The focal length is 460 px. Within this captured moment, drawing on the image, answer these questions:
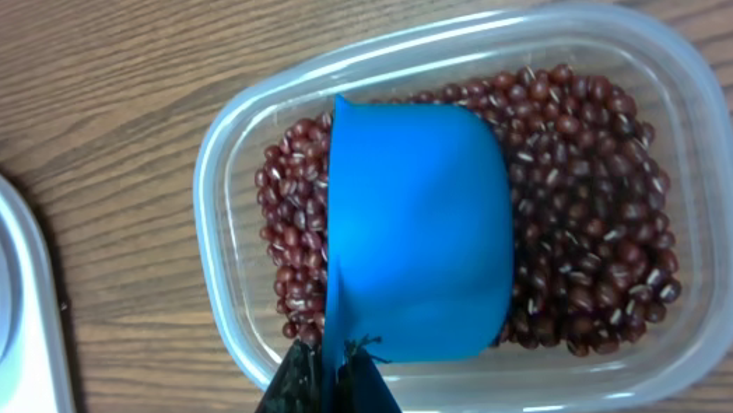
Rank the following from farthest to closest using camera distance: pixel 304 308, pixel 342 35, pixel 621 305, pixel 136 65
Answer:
pixel 136 65 > pixel 342 35 > pixel 304 308 > pixel 621 305

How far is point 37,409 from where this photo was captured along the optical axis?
0.250 meters

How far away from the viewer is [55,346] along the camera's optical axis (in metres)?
0.250

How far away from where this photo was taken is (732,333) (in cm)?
12.1

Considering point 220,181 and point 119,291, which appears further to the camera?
point 119,291

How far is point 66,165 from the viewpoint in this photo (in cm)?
25.5

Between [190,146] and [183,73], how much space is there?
0.125 feet

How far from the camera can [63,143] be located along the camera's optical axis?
25.4cm

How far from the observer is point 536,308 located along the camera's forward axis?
0.148m

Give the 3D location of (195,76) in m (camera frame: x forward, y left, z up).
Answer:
(0.230, 0.089, 0.068)

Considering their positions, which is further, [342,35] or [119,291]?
[119,291]

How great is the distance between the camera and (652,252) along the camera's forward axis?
0.139m

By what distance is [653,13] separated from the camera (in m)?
0.180

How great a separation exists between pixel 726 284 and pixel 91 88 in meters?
0.291

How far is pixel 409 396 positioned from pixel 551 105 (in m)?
0.106

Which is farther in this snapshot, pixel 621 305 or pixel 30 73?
pixel 30 73

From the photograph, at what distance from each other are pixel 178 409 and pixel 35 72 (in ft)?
0.704

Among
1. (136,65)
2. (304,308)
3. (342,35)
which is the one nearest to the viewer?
(304,308)

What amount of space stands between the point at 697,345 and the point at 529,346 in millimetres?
44

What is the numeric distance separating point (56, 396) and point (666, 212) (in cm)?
30.7

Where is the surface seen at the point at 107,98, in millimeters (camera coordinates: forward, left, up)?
(244, 146, 60)

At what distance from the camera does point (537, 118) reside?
0.150 metres

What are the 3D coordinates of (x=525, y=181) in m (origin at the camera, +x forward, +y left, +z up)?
(0.151, -0.051, 0.008)
